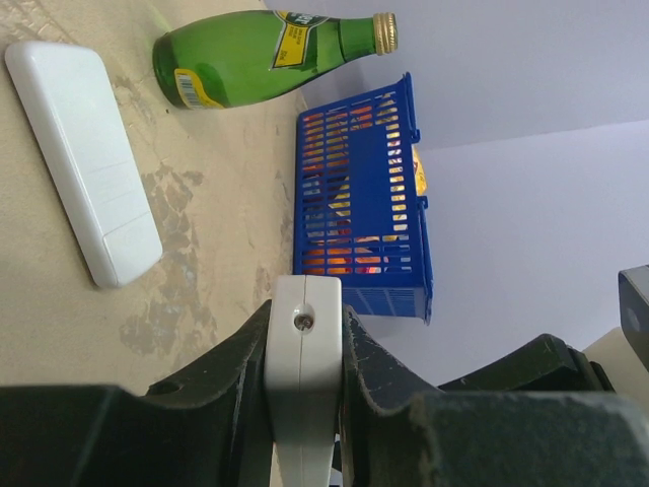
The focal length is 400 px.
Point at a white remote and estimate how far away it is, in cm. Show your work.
Location: (62, 83)
Endpoints: (46, 43), (140, 275)
Span in the image = √((140 − 46)² + (275 − 43)²) = 250 px
Actual span ≈ 13.1 cm
Distance from the camera = focal length × actual span / span in the image = 400 × 13.1 / 250 = 21.0 cm
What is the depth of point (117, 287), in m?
0.230
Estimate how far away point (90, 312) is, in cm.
22.7
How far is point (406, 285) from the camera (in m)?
0.557
